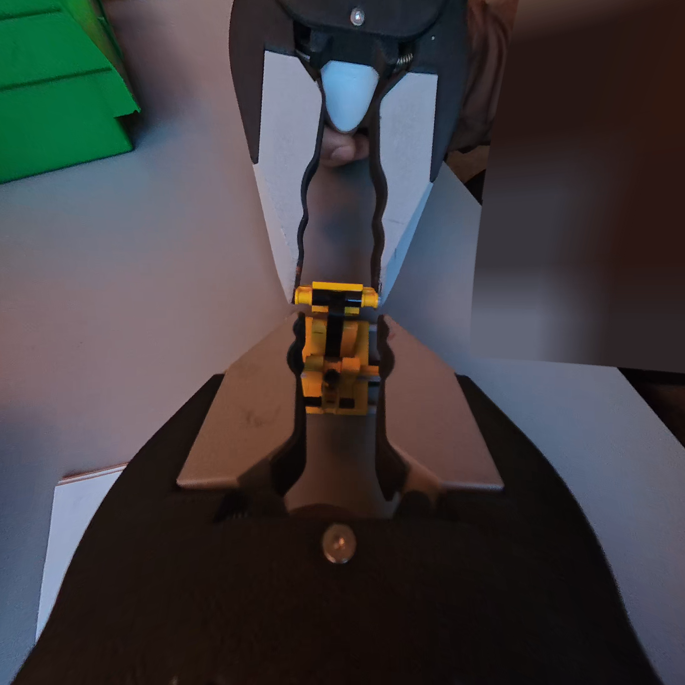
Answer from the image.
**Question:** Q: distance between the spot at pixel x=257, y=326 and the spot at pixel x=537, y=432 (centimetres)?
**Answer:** 17.4

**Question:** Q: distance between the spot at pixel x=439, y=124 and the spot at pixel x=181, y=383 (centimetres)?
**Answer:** 18.1

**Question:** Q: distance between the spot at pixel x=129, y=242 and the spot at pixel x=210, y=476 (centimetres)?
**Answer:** 19.3

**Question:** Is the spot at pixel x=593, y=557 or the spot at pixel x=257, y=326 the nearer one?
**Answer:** spot at pixel x=593, y=557

